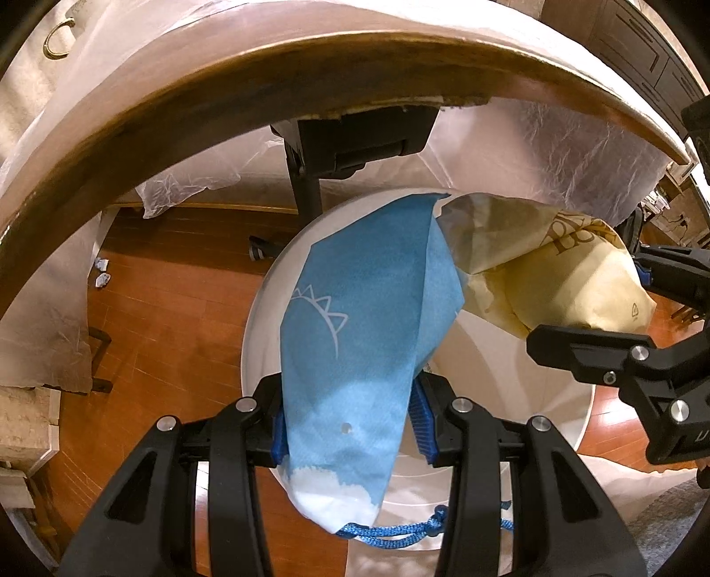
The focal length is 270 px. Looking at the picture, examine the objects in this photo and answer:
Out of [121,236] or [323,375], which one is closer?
[323,375]

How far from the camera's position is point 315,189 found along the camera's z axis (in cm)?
53.7

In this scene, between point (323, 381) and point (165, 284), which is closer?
point (323, 381)

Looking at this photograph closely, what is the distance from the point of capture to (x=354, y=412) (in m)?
0.075

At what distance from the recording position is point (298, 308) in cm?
10.5

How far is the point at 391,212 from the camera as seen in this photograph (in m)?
0.110

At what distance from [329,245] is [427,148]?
49.9cm

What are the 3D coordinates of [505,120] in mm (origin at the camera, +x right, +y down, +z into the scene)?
(259, -290, 345)

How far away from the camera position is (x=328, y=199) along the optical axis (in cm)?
66.3

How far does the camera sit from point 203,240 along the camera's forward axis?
1074 mm

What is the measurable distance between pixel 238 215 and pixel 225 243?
5.72 inches

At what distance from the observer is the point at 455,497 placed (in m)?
0.049

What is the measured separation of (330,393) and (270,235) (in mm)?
1063

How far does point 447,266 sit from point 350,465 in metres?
0.075

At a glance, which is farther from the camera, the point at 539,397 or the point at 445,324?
the point at 539,397

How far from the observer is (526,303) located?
9.8 cm

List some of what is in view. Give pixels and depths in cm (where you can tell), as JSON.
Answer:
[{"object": "blue bag", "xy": [364, 320], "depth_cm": 8.8}, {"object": "wooden floor", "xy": [178, 311], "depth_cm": 96.3}, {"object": "black bench leg", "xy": [306, 187], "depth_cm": 51.8}, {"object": "blue cord", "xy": [400, 528]}]

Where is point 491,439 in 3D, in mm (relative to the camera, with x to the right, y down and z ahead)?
(38, 41, 61)
